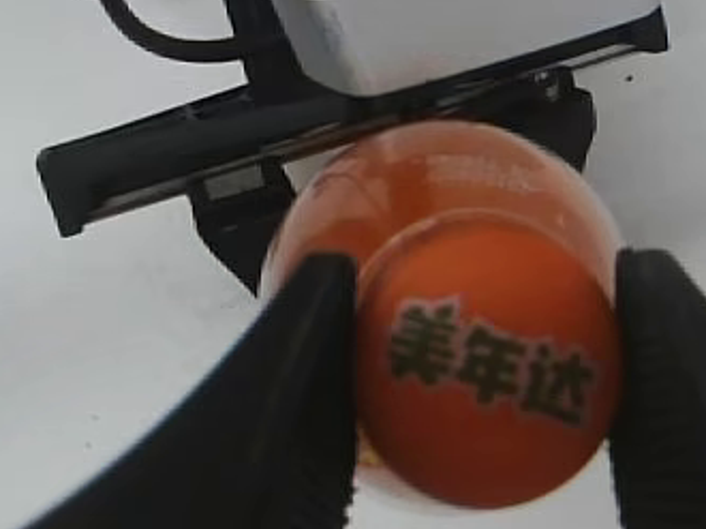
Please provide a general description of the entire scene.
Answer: Two dark gripper fingers appear on either side of a round orange cap printed with Chinese characters, with a shiny, rounded orange form behind it. A long black bar and part of a white object are visible near the top. The background is a pale, mostly plain surface.
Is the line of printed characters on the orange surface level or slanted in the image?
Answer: The line of characters is slanted, descending toward the right.
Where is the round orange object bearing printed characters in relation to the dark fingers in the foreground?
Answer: It is between the two dark fingers.
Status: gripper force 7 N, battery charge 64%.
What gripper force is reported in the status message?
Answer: 7 N
